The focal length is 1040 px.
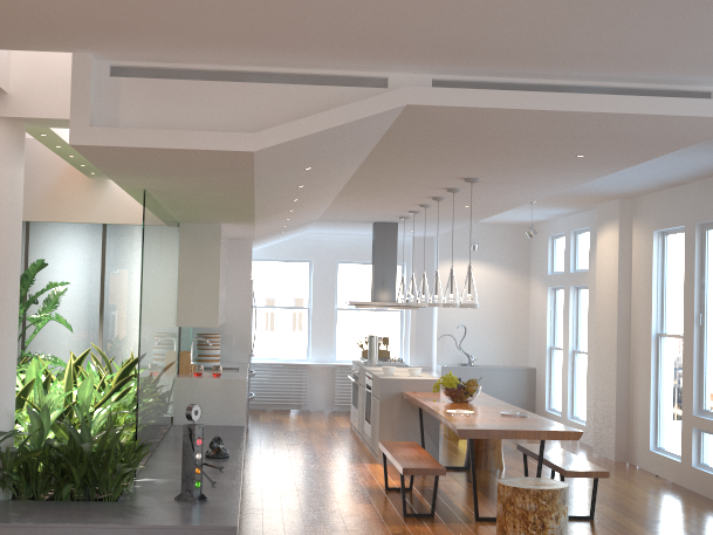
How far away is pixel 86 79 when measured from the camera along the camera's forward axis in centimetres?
491

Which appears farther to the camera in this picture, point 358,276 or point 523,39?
point 358,276

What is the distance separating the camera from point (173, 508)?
5807 mm

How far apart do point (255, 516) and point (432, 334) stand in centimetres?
769

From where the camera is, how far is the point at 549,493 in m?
6.65

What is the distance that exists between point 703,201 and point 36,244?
629cm

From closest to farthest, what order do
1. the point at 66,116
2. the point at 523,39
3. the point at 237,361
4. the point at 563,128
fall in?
the point at 523,39 → the point at 563,128 → the point at 66,116 → the point at 237,361

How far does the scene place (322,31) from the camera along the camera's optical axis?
4.42 m

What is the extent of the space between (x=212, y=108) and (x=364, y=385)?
6.74 meters

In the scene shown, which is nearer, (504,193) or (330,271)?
(504,193)

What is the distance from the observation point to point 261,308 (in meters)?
14.9

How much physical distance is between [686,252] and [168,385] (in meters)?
4.77

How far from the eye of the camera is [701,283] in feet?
30.2

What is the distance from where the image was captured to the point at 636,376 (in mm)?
10521

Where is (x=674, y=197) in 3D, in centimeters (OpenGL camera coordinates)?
(295, 65, -969)

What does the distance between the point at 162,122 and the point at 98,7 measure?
997mm

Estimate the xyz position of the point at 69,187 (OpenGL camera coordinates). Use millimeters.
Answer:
(-2836, 787, -10193)

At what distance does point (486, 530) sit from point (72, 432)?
2.95 metres

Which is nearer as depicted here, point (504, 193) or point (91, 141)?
point (91, 141)

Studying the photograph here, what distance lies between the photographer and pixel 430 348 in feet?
49.1

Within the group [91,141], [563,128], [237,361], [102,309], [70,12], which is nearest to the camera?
[70,12]

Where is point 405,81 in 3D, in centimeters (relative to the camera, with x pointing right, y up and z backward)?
(24, 93, -519)

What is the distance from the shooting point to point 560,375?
1338 centimetres
